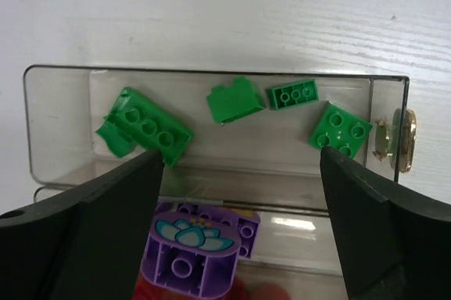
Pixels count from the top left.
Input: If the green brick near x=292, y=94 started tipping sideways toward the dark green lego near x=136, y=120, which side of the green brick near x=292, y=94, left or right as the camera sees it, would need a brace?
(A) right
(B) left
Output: B
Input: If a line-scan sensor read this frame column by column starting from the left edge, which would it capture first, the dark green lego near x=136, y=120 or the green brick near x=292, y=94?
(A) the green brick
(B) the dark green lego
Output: B
